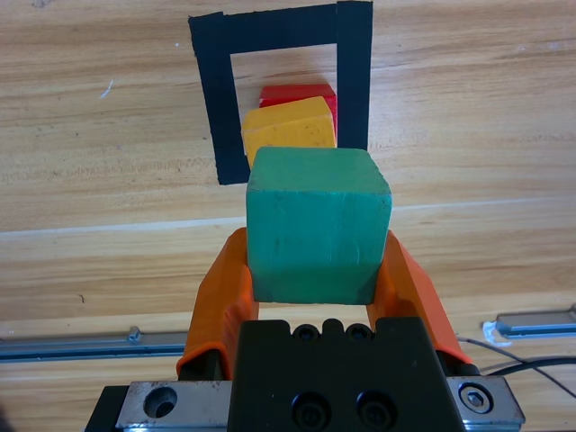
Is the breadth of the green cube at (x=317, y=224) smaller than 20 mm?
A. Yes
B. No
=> B
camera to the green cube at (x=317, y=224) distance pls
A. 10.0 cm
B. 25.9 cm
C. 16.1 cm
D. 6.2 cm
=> A
